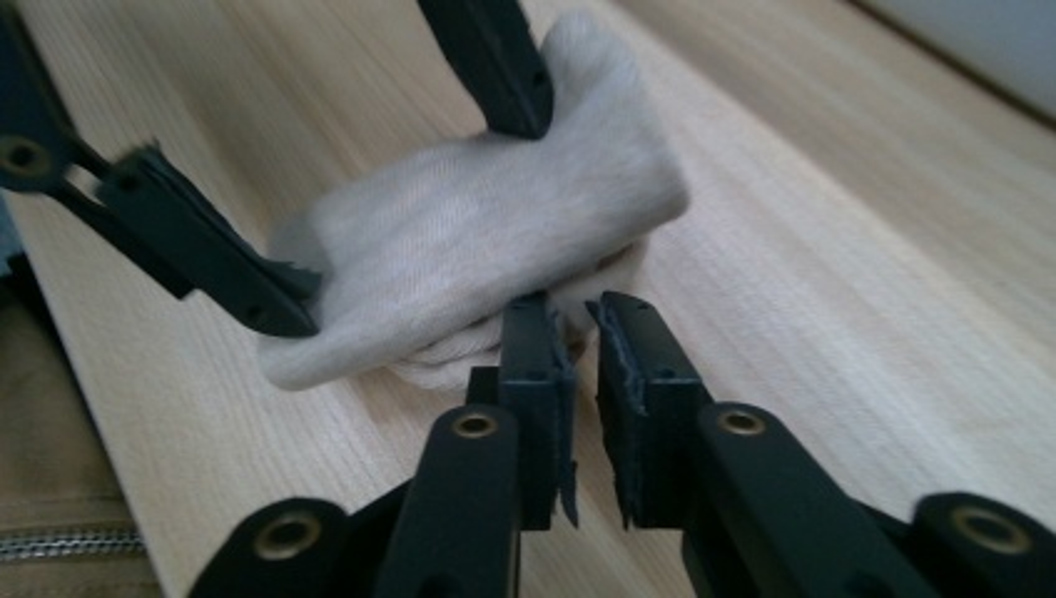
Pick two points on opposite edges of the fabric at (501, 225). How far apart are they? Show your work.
Physical size ~ 8.2 cm
Edges: (284, 387), (652, 114)
Size in pixels = sqrt((652 - 284)**2 + (387 - 114)**2) = 458 px
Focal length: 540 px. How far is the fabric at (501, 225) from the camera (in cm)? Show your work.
Depth = focal length * physical size / size in pixels = 540 * 8.2 / 458 = 9.7 cm
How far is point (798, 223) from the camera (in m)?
0.128
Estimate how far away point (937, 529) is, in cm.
4.7
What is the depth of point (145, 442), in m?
0.127
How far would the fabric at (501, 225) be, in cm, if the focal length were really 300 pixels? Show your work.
Depth = focal length * physical size / size in pixels = 300 * 8.2 / 458 = 5.4 cm
